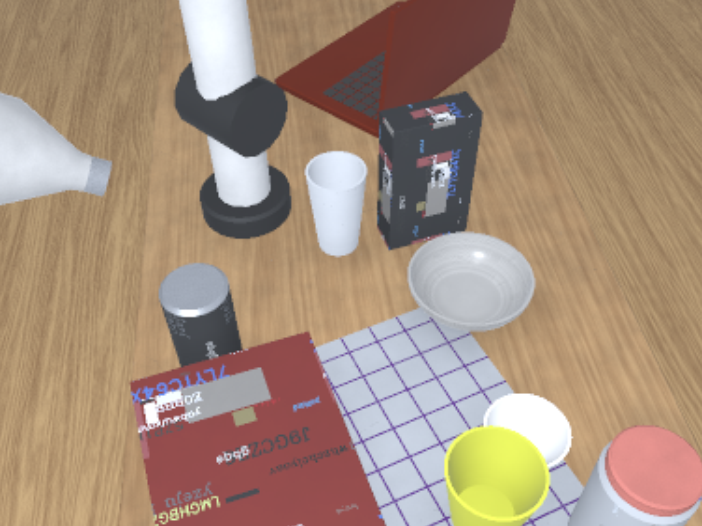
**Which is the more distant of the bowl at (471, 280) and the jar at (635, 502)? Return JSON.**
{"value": "bowl"}

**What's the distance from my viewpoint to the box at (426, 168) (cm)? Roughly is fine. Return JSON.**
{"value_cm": 80}

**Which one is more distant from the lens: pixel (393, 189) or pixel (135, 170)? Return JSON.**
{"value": "pixel (135, 170)"}

